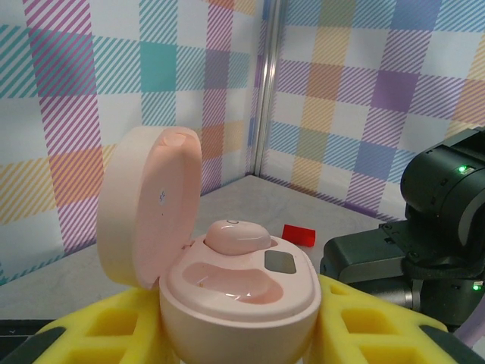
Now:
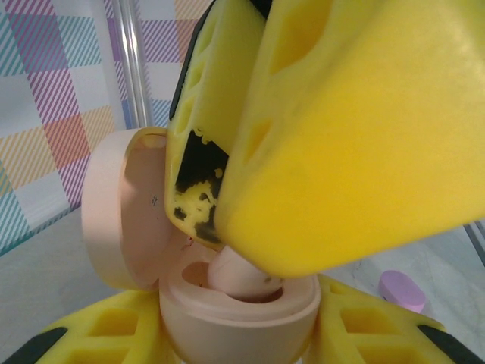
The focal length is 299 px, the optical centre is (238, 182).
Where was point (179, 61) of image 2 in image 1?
[305, 95]
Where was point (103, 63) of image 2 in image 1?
[247, 88]
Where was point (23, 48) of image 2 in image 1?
[207, 72]
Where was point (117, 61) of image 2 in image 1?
[255, 87]
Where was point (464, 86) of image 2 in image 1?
out of view
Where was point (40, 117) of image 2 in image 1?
[202, 121]
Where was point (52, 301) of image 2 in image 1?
hidden
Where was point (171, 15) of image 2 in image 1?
[308, 58]
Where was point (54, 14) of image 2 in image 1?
[228, 50]
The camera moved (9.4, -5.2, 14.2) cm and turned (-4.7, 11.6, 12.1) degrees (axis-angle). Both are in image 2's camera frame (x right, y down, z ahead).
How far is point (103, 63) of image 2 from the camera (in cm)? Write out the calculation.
Match in image 1: (247, 88)
Lens distortion: small
Without the rotation = (247, 88) rotated by (4.7, -11.6, -12.1) degrees = (162, 65)
Parallax in x = 162 − 103 = 59 px
Pixels from centre = 162 − 238 = -76 px
Depth = (focal length × move right − pixels from centre × move ahead) ÷ parallax = (299 × 9.4 − (-76) × 14.2) ÷ 59 = (2810.6 − (-1079.2)) ÷ 59 = 3889.8 ÷ 59 = 65.9 cm
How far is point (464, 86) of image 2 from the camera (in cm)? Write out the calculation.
Match in image 1: out of view, so can't triangulate
Depth by eye ≈ 2.8 cm
